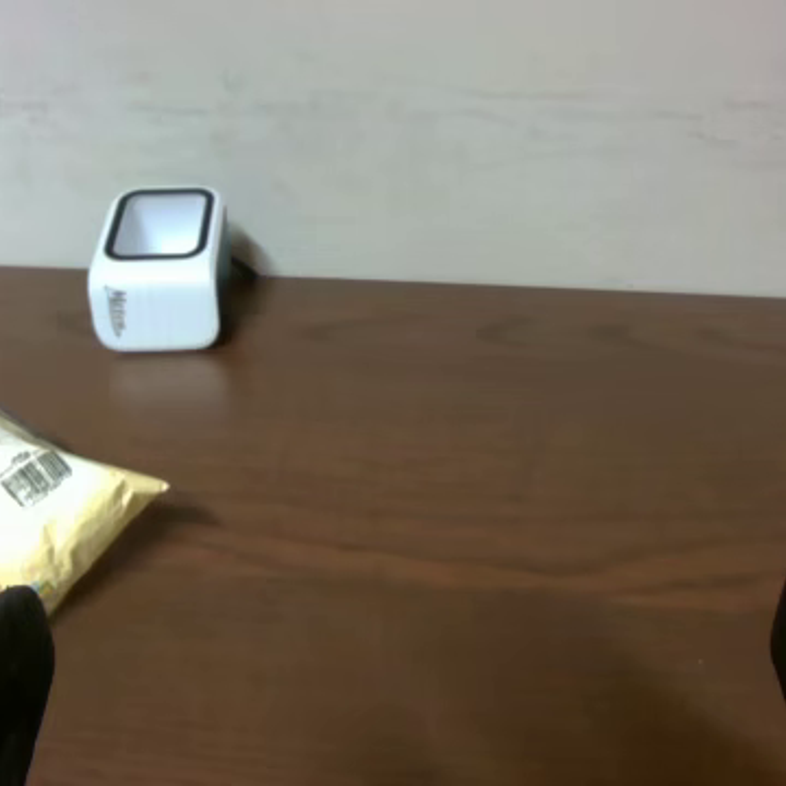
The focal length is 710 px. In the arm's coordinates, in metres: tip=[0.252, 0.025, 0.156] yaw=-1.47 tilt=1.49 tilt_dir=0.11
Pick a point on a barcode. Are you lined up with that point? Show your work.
Barcode: pixel (29, 481)
Going straight down, the gripper lands: below the image
Error right in the image ≈ -0.166 m
Error up in the image ≈ 0.182 m
Image right, in the arm's axes = (cos(yaw), sin(yaw)) = (cos(-1.47), sin(-1.47)) = (0.101, -0.995)
Image up, in the arm's axes = (-sin(yaw), cos(yaw)) = (0.995, 0.101)
Move = error right × image right + error up × image up = -0.166 × (0.101, -0.995) + 0.182 × (0.995, 0.101) = (0.164, 0.184) m
Goal = tip + move = (0.252, 0.025) + (0.164, 0.184) = (0.416, 0.209) m
Distance to move = √(0.164² + 0.184²) = 0.246 m
Lined up (within 0.02 m)? 0.246 ≥ 0.02, so no
